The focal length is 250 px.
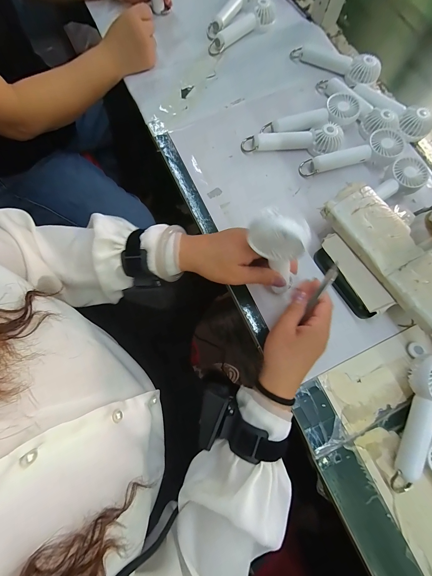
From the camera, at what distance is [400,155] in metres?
0.397

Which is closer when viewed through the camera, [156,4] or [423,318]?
[423,318]

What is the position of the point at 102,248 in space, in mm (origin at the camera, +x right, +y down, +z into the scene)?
(-135, -46, 299)

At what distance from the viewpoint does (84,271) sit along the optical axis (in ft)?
1.051

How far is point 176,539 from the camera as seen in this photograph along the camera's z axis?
0.825ft

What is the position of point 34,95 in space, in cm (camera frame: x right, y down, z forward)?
(-27.8, -29.5, 38.6)

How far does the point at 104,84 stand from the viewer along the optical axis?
44.4 cm

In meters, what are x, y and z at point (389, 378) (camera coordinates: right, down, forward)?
(0.230, 0.120, 0.332)

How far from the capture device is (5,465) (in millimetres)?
153

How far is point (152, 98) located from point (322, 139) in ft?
0.999

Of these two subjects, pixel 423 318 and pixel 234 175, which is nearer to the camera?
pixel 423 318

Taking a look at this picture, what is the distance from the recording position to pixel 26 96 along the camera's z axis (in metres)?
0.382

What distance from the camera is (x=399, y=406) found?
325mm

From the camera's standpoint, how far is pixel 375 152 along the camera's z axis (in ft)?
1.331

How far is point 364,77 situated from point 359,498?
66.7 centimetres

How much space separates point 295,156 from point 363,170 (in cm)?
11.7

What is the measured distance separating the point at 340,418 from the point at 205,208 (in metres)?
0.350

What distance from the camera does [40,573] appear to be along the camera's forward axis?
0.479 ft

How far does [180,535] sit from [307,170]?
0.506 m

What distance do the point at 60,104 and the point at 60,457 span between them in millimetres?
505

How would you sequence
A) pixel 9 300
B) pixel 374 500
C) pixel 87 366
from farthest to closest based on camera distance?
pixel 374 500 > pixel 87 366 > pixel 9 300

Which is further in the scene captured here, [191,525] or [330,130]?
[330,130]

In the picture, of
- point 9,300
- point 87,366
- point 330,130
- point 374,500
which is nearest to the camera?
point 9,300
